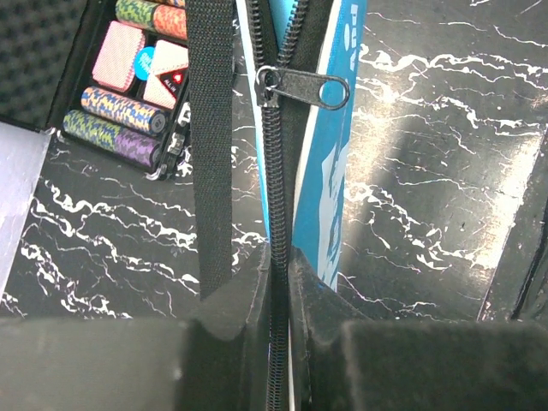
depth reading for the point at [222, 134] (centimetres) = 13.8
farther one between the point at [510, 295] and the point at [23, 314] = point at [23, 314]
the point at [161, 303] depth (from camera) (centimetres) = 55.0
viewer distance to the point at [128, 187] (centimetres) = 58.2
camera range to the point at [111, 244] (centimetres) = 58.6
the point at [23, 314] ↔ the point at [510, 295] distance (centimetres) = 73.7
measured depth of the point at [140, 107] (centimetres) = 53.1
